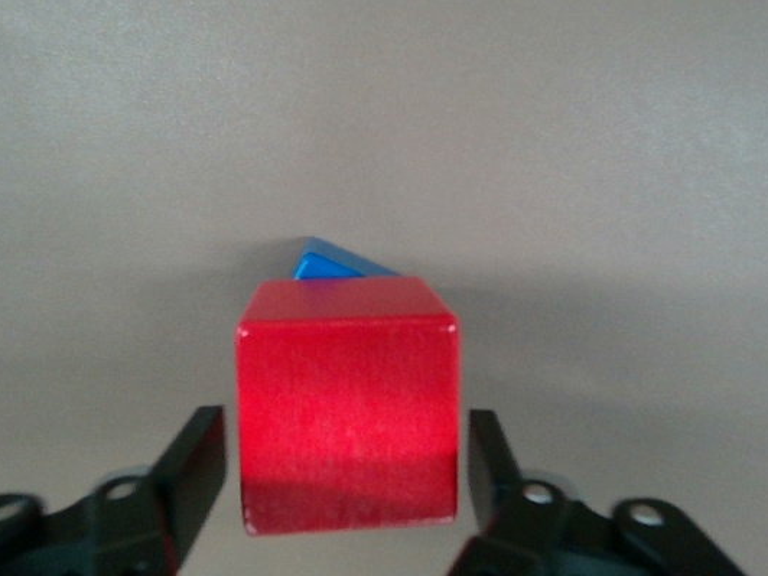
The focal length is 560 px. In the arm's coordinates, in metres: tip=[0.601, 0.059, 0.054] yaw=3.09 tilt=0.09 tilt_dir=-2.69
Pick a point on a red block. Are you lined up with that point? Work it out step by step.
Red block: at (348, 404)
Where the gripper would land: (350, 435)
Gap right in the image ~ -0.001 m
Gap up in the image ~ 0.023 m
Image right, in the arm's axes = (cos(yaw), sin(yaw)) = (cos(3.09), sin(3.09)) = (-0.999, 0.052)
Image up, in the arm's axes = (-sin(yaw), cos(yaw)) = (-0.052, -0.999)
Move = gap right * image right + gap up * image up = -0.001 * (-0.999, 0.052) + 0.023 * (-0.052, -0.999) = (0.000, -0.023) m
Goal = tip + move = (0.601, 0.059) + (0.000, -0.023) = (0.601, 0.036) m
Length of the move = sqrt(0.000**2 + (-0.023)**2) = 0.023 m
Lined up (within 0.02 m)? 0.023 >= 0.02, so no
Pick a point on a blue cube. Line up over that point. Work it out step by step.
Blue cube: at (329, 264)
Where the gripper would land: (350, 435)
Gap right in the image ~ -0.005 m
Gap up in the image ~ 0.047 m
Image right, in the arm's axes = (cos(yaw), sin(yaw)) = (cos(3.09), sin(3.09)) = (-0.999, 0.052)
Image up, in the arm's axes = (-sin(yaw), cos(yaw)) = (-0.052, -0.999)
Move = gap right * image right + gap up * image up = -0.005 * (-0.999, 0.052) + 0.047 * (-0.052, -0.999) = (0.003, -0.047) m
Goal = tip + move = (0.601, 0.059) + (0.003, -0.047) = (0.604, 0.012) m
Length of the move = sqrt(0.003**2 + (-0.047)**2) = 0.047 m
Lined up before moving (within 0.02 m)? 0.047 >= 0.02, so no
